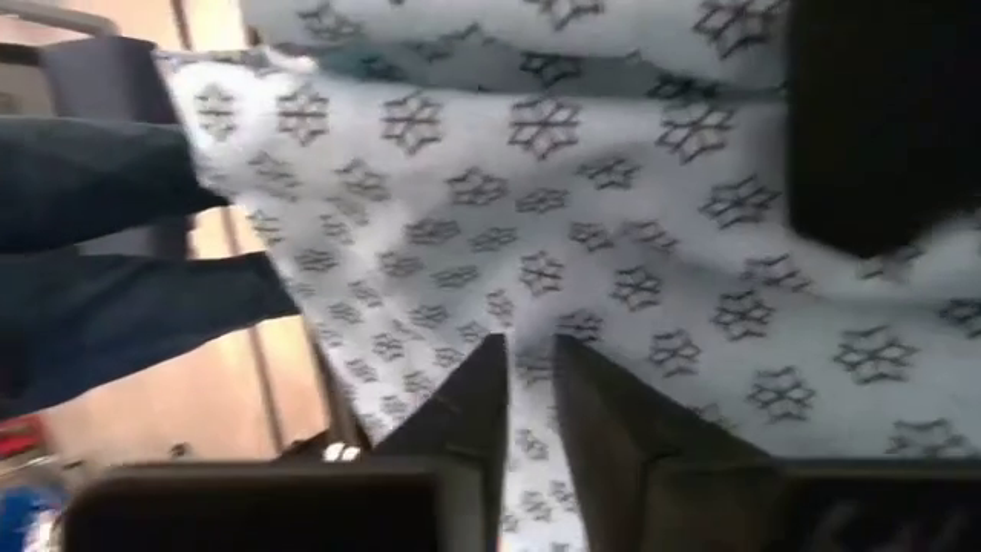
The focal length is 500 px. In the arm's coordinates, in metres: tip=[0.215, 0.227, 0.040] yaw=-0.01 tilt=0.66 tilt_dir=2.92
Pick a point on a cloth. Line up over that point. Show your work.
Cloth: at (526, 192)
Going straight down, the gripper lands at: (537, 357)
Offset right in the image: about 0.004 m
Offset up in the image: about 0.037 m
Image right, in the arm's axes = (cos(yaw), sin(yaw)) = (cos(-0.01), sin(-0.01)) = (1.000, -0.010)
Image up, in the arm's axes = (-sin(yaw), cos(yaw)) = (0.010, 1.000)
Move = offset right * image right + offset up * image up = 0.004 * (1.000, -0.010) + 0.037 * (0.010, 1.000) = (0.004, 0.037) m
Target = tip + move = (0.215, 0.227) + (0.004, 0.037) = (0.219, 0.264) m
Distance to move = sqrt(0.004^2 + 0.037^2) = 0.037 m
Lined up already (within 0.02 m)? 0.037 >= 0.02, so no
